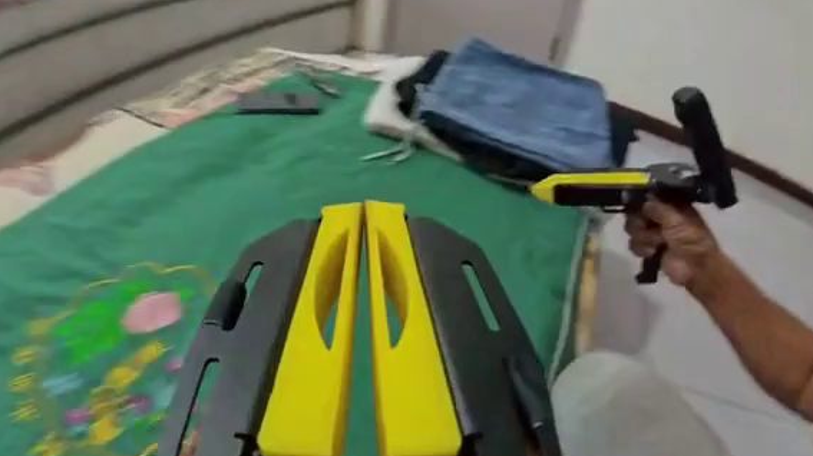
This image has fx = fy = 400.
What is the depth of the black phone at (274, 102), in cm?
90.2
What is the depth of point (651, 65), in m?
1.908
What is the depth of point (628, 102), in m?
2.100
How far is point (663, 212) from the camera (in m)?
0.309
